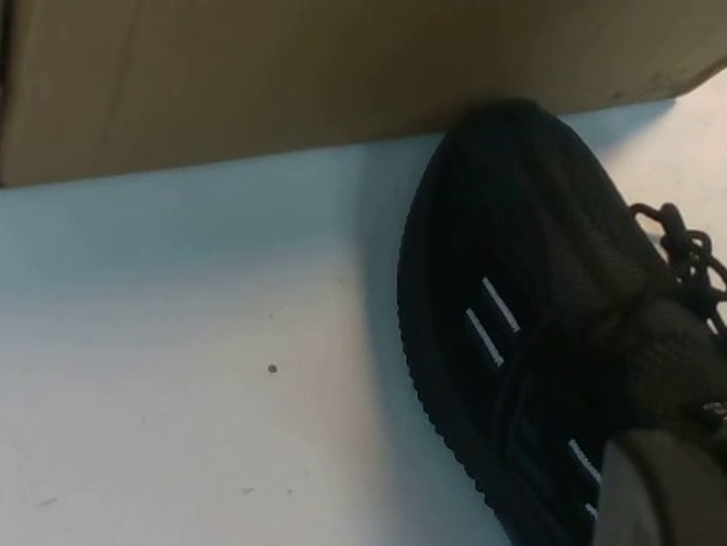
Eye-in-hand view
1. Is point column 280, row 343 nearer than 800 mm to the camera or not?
yes
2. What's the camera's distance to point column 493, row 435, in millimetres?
about 395 mm
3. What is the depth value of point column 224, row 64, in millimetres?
about 355 mm
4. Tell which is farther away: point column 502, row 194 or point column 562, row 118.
point column 562, row 118
